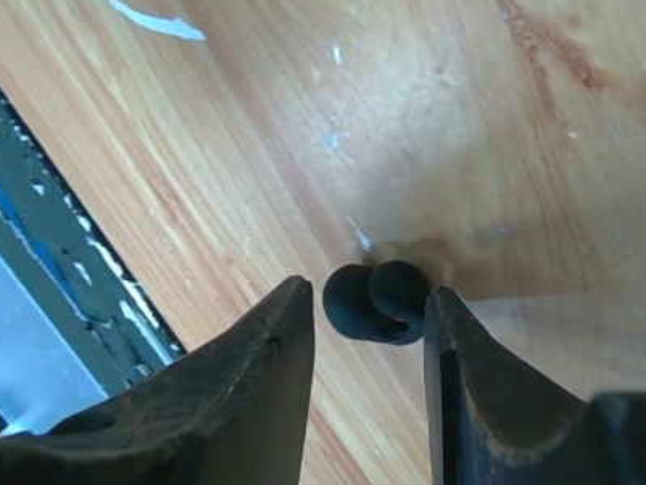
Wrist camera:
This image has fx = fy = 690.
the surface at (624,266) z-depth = 115 millimeters
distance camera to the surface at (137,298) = 287 millimeters
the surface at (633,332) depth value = 122 millimeters
